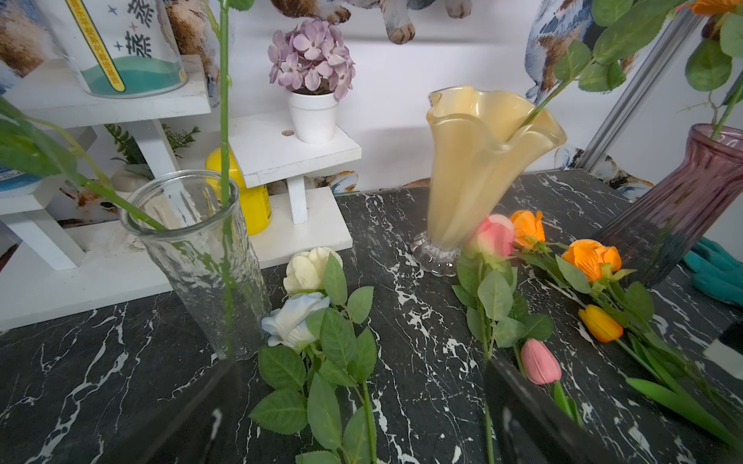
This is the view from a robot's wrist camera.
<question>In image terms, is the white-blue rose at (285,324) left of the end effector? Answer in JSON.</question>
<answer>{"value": true}</answer>
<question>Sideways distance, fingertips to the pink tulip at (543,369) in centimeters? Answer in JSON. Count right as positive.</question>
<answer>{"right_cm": 20.0}</answer>
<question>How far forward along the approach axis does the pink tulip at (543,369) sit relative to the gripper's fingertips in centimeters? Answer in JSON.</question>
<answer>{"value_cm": 12.8}</answer>
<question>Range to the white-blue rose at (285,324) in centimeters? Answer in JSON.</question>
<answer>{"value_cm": 28.4}</answer>
